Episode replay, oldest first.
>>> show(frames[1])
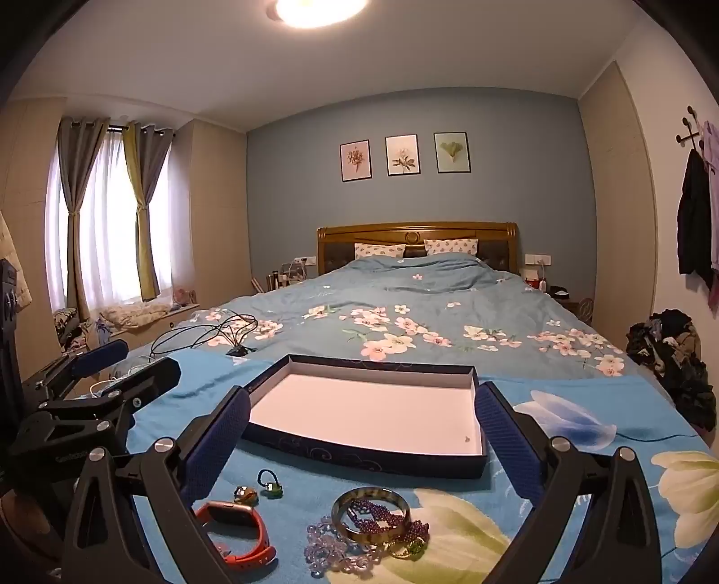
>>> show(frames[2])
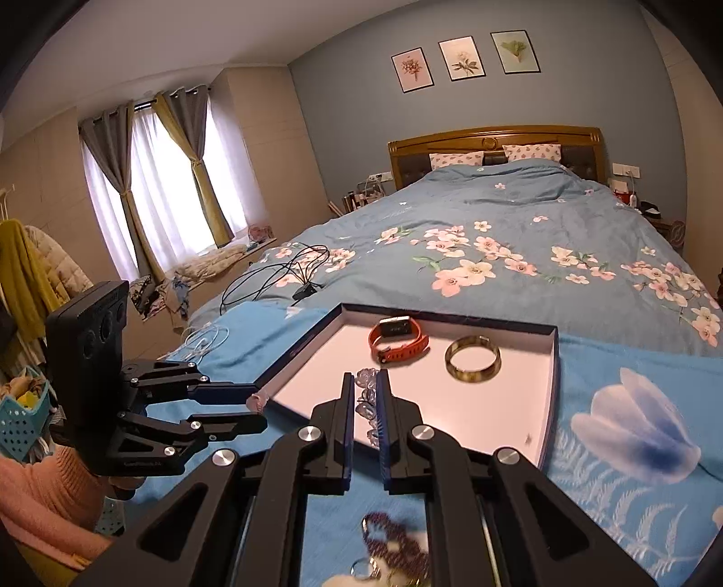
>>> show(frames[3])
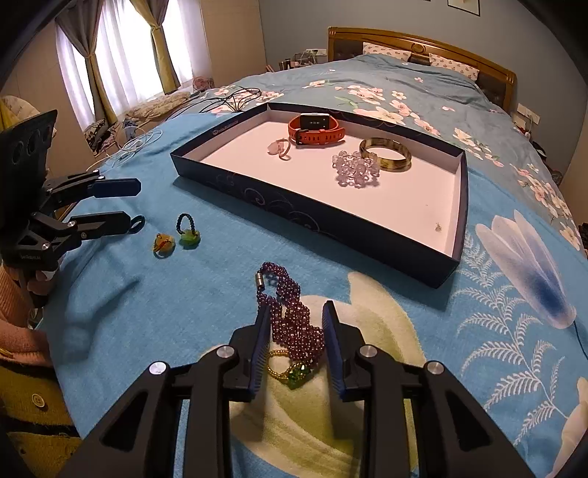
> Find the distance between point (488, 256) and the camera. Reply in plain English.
Maybe 140 mm.
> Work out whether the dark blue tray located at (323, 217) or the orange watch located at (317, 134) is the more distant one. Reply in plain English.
the orange watch
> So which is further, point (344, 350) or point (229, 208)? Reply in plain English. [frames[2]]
Farther: point (229, 208)
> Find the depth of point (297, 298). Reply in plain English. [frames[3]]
That's 135 mm.
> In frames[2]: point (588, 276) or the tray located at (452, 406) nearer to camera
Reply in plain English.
Pretty sure it's the tray located at (452, 406).
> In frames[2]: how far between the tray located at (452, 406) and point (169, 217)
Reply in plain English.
Roughly 2671 mm in a straight line.
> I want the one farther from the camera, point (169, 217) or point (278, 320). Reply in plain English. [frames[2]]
It would be point (169, 217).
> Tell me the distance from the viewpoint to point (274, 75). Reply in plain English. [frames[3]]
1024 mm from the camera.
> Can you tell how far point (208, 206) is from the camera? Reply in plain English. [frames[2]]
It's 2181 mm away.
